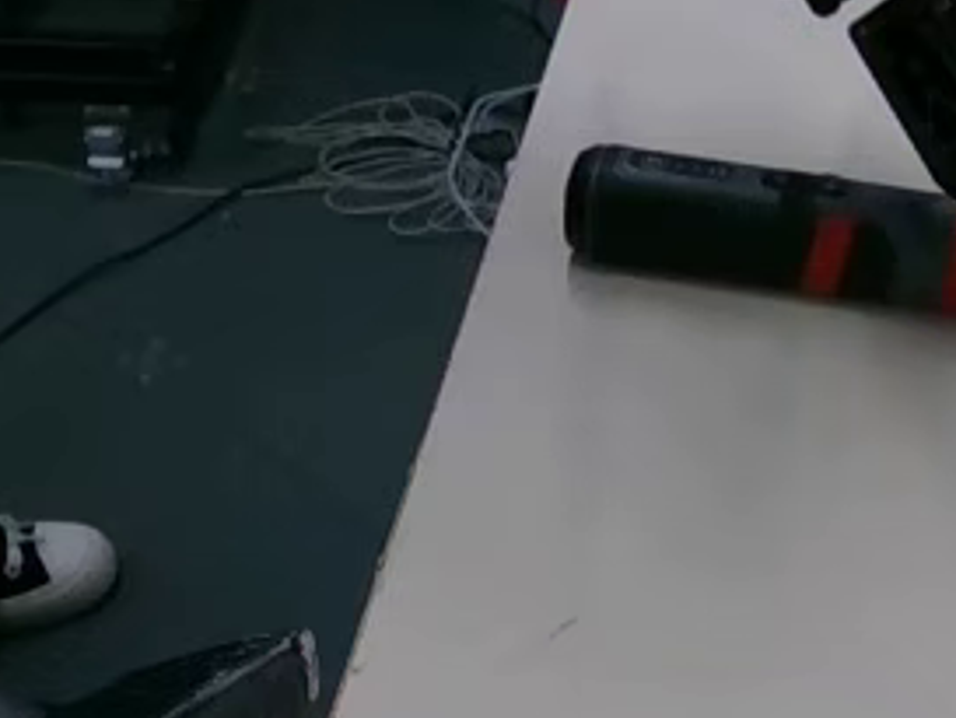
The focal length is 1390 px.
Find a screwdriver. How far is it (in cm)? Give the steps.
Pixel: (856, 243)
Opposite edges: (855, 307), (872, 182)
Apparent size = √((872 − 855)² + (307 − 182)²) = 126 px
Physical size ≈ 3.6 cm
Depth = focal length × physical size / apparent size = 1390 × 3.6 / 126 = 39.7 cm
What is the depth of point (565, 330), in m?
0.390
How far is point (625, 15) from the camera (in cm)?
52.5
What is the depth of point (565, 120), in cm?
46.8
